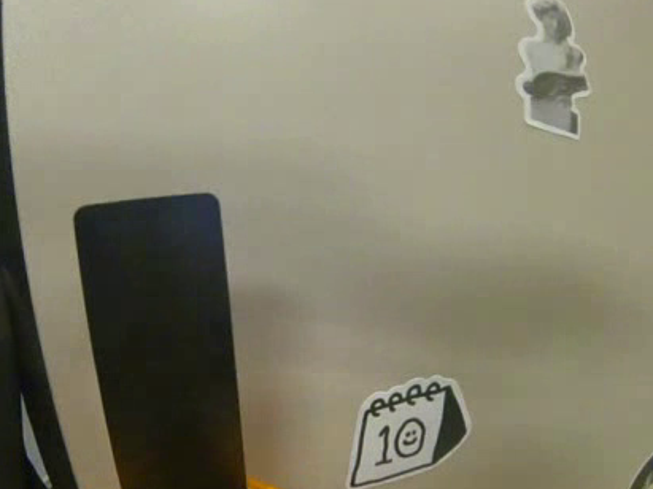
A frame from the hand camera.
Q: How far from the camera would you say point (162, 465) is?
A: 0.099m
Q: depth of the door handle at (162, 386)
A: 0.098m
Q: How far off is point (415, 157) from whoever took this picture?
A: 0.154m
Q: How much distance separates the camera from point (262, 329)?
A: 0.142m
